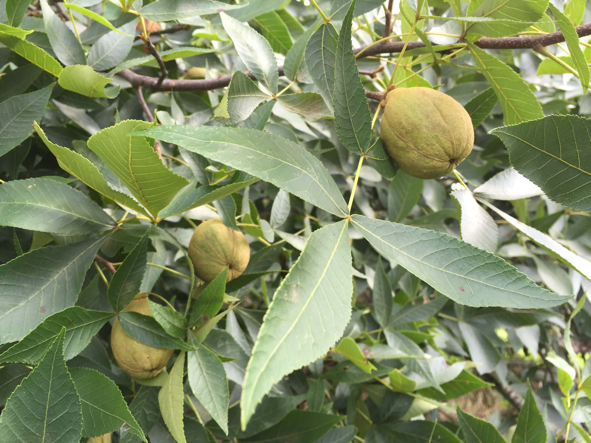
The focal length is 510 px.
how far is the small green nut at (425,132) from the pale green leaf at (455,266) in real life
Reply in plain English.
I get 0.064 m.

how far is the spot at pixel (25,310) from the spot at pixel (27,267) in real life
Reply in plain English.
I get 0.021 m.

how far is the spot at pixel (310,308) from the spot at pixel (474,271) in real life
Reply in plain English.
I get 0.072 m.

How far away does the small green nut at (425,132) sit from the point where this was shot? Reply in plain English.
About 0.235 m from the camera.

Let me know the depth of the pale green leaf at (455,266). Reply in plain English.
I'd estimate 0.210 m.

depth of the spot at pixel (27,267)
Reply in plain English.
Somewhere near 0.245 m.

What's the depth of the spot at pixel (25,310) in this frame? Reply in plain English.
The spot at pixel (25,310) sits about 0.237 m away.

